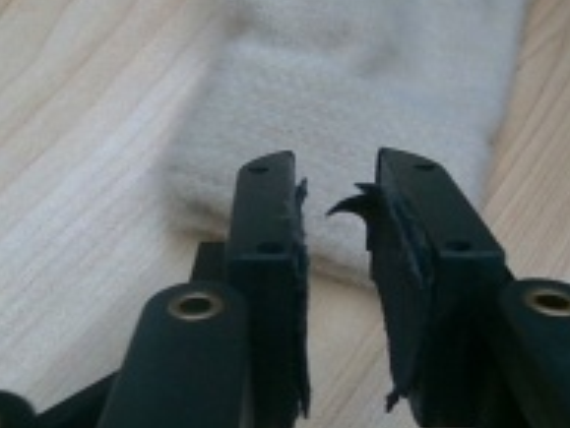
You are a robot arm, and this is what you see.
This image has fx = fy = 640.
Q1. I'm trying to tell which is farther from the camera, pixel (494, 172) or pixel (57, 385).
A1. It would be pixel (494, 172).

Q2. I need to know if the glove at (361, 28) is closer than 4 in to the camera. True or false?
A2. False

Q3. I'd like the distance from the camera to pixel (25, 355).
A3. The camera is 5.5 in from pixel (25, 355).

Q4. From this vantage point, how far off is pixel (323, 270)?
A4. It's roughly 6.2 in from the lens.

